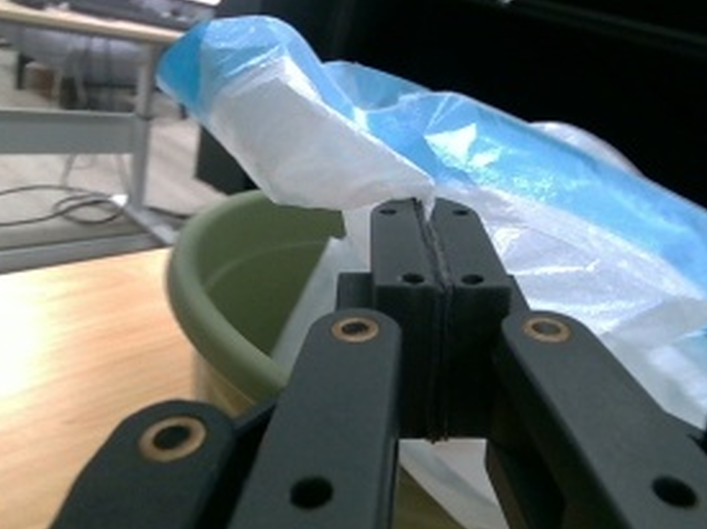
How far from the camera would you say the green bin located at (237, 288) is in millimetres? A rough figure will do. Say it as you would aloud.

Two hundred seventy millimetres

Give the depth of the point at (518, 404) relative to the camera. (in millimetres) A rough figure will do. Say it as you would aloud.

Seventy-one millimetres

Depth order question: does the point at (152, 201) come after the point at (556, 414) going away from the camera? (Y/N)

Y

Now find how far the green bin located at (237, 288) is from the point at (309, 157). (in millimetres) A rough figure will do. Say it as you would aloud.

One hundred thirty-seven millimetres

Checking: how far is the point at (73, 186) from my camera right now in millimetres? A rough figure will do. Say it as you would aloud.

Two thousand two hundred fifty-four millimetres

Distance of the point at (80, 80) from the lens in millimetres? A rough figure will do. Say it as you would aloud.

Two thousand six hundred twenty-seven millimetres

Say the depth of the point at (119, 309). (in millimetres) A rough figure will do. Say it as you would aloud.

Five hundred eleven millimetres

